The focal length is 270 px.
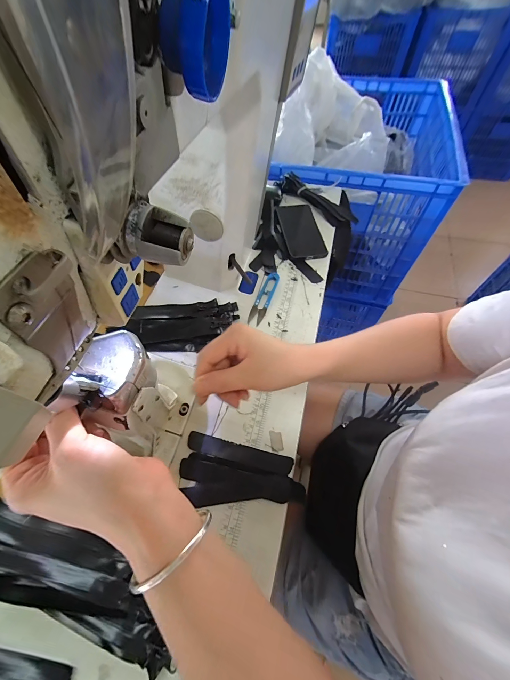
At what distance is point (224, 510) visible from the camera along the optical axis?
32.3cm

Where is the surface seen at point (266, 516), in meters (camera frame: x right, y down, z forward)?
(0.011, 0.209, 0.318)

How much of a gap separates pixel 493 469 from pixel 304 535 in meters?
0.331

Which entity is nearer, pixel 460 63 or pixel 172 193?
pixel 172 193

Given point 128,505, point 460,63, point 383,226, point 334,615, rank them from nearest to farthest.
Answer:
1. point 128,505
2. point 334,615
3. point 383,226
4. point 460,63

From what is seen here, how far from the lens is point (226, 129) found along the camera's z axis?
26.1 centimetres

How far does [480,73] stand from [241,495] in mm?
2856

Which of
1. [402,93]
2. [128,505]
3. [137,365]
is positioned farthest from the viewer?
[402,93]

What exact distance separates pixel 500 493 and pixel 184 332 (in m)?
0.384

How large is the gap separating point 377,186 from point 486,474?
0.652 meters

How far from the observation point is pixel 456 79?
1.835 meters

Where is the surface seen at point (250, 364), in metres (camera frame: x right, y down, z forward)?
(-0.006, 0.023, 0.247)

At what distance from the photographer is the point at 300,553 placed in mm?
426

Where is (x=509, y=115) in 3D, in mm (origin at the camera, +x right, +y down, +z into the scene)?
(1688, -1502, 1893)

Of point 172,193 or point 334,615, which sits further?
point 334,615

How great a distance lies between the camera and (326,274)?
0.512 meters

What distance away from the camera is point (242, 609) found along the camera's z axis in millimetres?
185

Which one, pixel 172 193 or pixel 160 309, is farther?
pixel 160 309

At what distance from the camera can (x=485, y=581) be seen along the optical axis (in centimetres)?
17.6

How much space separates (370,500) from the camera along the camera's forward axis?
37.6 centimetres

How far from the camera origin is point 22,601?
0.258 m

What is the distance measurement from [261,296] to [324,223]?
240 mm

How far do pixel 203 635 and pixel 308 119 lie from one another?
3.206ft
